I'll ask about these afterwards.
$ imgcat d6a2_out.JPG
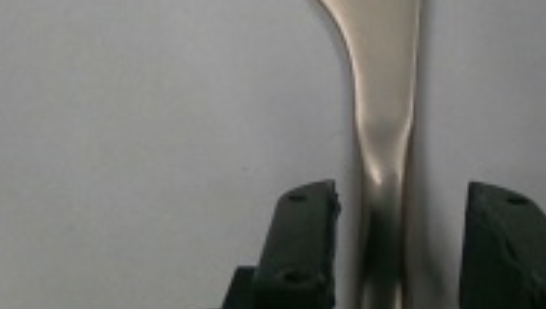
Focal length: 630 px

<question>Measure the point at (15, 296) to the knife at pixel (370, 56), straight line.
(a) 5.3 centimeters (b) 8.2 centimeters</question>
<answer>(b)</answer>
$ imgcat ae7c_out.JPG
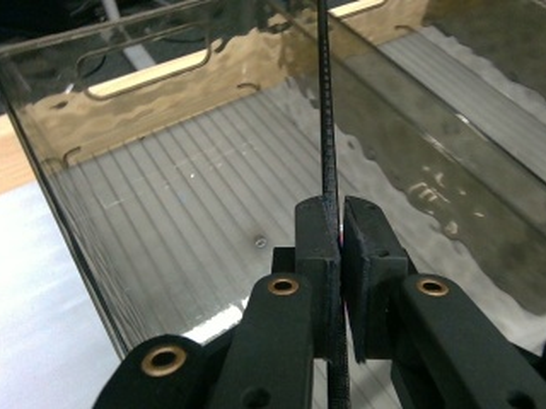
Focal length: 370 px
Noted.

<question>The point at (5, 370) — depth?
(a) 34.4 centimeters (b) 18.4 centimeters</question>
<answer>(b)</answer>
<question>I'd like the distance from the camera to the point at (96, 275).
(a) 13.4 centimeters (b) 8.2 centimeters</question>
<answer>(a)</answer>
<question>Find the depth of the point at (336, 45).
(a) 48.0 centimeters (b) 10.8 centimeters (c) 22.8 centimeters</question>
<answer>(c)</answer>
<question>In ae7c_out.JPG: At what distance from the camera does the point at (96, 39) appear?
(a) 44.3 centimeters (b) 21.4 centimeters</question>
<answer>(b)</answer>
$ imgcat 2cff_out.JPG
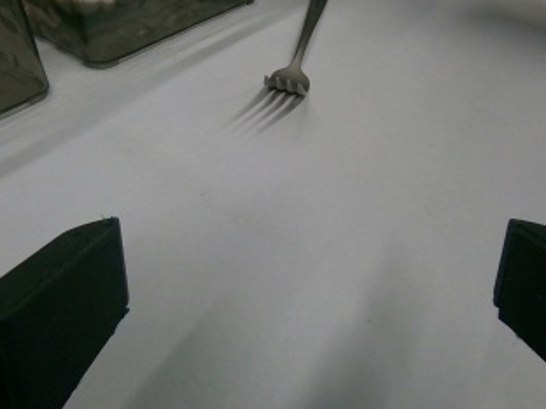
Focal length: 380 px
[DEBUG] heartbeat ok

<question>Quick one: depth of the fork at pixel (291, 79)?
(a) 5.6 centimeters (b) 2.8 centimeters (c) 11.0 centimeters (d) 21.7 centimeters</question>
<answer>(d)</answer>
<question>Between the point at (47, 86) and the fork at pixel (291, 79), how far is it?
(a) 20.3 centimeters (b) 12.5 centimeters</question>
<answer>(b)</answer>
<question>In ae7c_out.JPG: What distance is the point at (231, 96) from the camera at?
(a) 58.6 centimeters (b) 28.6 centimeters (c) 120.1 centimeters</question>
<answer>(b)</answer>
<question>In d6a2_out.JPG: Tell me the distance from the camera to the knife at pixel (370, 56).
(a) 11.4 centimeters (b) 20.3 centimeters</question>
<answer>(a)</answer>
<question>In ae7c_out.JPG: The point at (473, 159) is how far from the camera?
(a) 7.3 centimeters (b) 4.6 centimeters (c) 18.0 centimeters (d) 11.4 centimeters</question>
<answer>(c)</answer>
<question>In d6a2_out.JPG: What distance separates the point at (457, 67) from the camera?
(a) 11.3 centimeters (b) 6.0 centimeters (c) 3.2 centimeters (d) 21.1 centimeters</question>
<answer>(a)</answer>
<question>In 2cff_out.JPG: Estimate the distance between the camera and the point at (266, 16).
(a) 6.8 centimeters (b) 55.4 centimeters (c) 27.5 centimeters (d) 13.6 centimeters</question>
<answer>(c)</answer>
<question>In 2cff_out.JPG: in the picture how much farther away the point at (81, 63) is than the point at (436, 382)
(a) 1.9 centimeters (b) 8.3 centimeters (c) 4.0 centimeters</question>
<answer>(b)</answer>
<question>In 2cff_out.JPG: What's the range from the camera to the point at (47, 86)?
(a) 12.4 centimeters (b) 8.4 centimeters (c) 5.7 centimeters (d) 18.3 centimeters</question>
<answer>(d)</answer>
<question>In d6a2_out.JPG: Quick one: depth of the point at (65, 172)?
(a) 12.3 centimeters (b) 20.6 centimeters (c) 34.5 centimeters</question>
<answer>(a)</answer>
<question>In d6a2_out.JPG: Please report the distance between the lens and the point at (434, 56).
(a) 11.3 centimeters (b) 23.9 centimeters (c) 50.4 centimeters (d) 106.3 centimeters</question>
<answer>(a)</answer>
